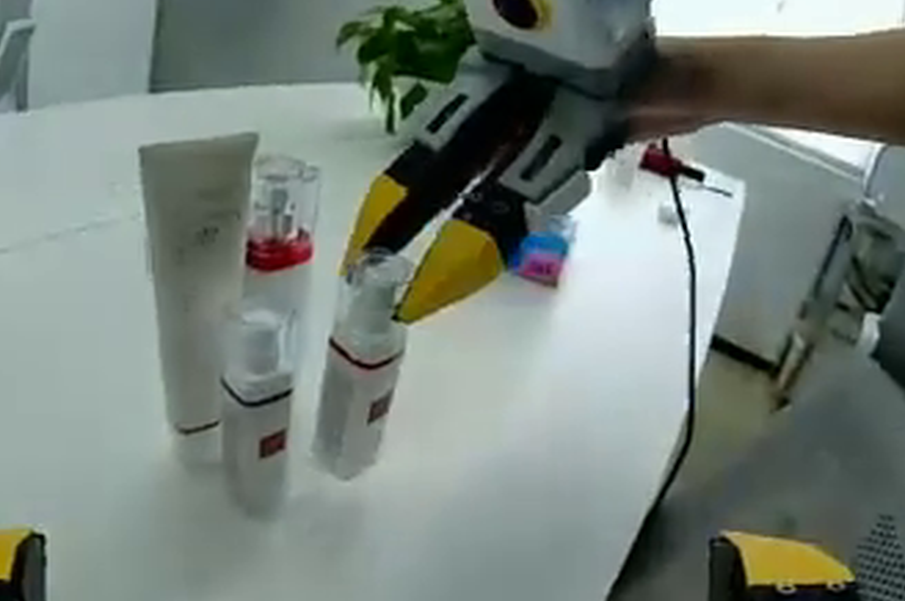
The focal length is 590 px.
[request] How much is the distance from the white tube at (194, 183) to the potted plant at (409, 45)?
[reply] Around 34.0 inches, point to point.
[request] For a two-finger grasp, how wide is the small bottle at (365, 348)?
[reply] Looks like 1.3 inches.
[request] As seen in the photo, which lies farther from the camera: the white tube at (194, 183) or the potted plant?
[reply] The potted plant is further away.
